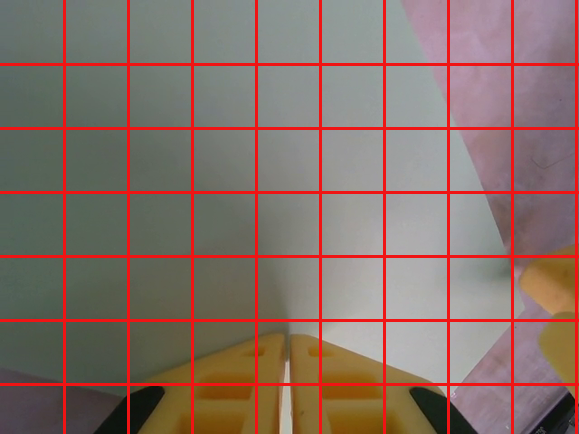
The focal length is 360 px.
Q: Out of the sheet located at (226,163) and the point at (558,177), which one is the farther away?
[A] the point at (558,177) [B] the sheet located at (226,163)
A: A
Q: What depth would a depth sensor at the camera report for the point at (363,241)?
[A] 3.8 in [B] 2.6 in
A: A
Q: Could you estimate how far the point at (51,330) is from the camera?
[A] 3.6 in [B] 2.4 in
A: B
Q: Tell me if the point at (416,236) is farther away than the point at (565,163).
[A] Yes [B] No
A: B
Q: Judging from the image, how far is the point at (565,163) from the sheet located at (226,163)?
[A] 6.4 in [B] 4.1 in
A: A
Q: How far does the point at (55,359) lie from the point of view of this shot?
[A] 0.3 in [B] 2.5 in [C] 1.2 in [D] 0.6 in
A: B
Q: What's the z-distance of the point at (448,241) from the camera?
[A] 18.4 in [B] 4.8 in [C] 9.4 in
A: B
